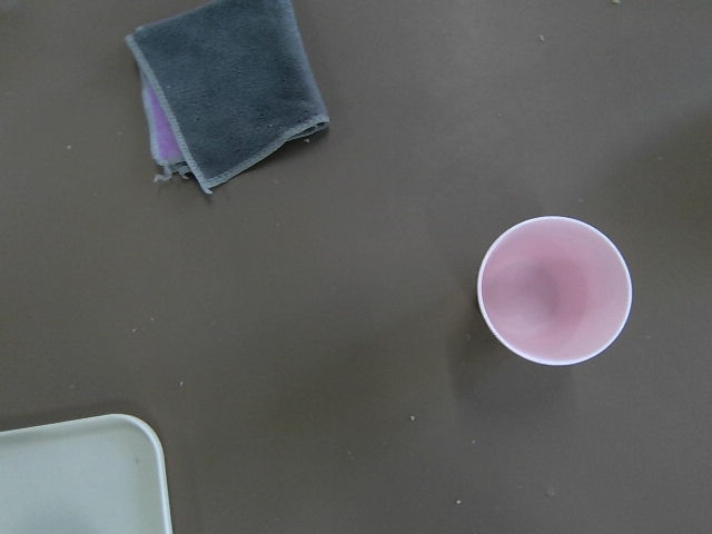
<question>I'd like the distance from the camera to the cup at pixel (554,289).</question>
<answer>About 13.5 in.</answer>
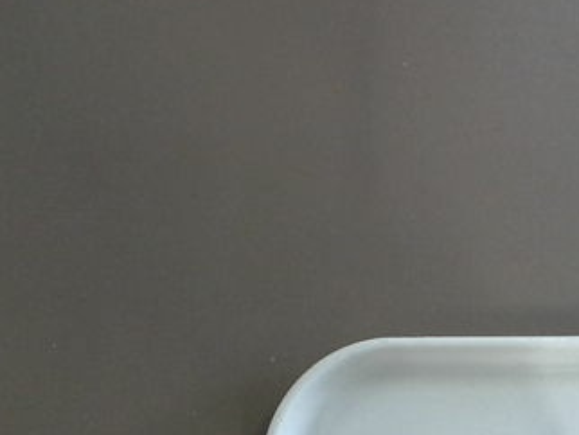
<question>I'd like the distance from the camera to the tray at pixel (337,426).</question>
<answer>About 9.1 in.</answer>
